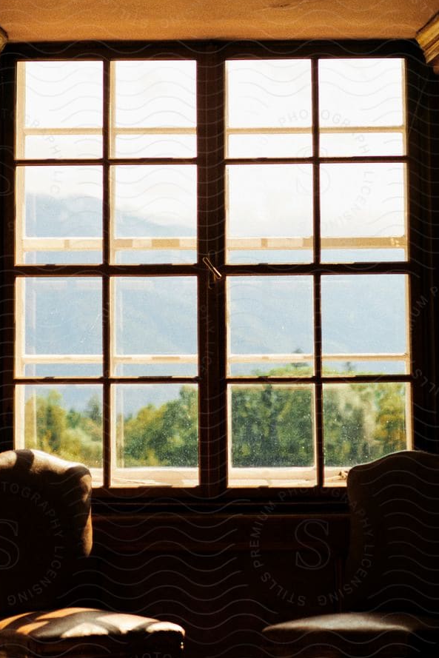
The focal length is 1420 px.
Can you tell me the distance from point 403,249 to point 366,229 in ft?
0.54

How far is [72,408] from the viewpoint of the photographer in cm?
544

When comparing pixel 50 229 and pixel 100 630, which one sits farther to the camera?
pixel 50 229

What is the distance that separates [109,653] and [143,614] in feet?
2.52

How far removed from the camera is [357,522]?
16.6ft

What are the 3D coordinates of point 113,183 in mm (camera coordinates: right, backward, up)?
(-413, -5509, 569)

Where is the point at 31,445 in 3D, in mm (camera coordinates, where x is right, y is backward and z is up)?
(-720, -5460, -447)

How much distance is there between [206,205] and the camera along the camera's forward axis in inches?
216

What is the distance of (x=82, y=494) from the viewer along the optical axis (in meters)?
5.07

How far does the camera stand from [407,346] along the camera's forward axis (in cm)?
545

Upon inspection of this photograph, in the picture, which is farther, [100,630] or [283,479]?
[283,479]

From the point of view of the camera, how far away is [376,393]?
17.9 ft

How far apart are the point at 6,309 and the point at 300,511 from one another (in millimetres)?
1361

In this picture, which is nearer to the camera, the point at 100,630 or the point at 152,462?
the point at 100,630

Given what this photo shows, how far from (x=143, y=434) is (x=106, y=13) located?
62.4 inches

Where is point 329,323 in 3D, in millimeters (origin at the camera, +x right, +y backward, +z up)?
(422, -5456, 20)

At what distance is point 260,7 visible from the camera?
16.5 ft

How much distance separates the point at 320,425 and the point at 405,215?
875 millimetres

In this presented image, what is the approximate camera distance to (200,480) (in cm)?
536

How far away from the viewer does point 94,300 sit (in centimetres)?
549

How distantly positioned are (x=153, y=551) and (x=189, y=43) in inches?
76.9
